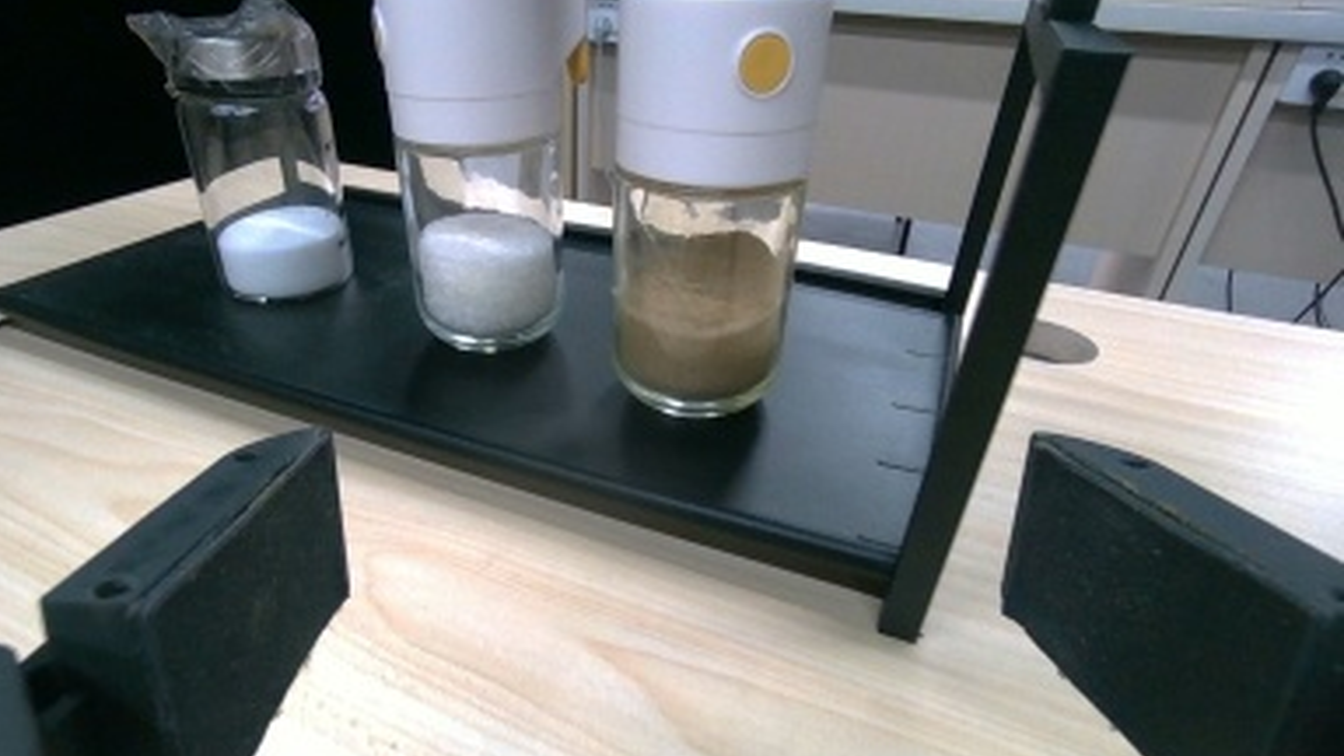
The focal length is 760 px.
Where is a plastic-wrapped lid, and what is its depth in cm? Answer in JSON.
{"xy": [253, 47], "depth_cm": 28.4}
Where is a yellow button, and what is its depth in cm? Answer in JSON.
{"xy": [764, 68], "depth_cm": 19.7}
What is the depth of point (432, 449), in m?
0.258
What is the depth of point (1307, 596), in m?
0.061
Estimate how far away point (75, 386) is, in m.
0.292
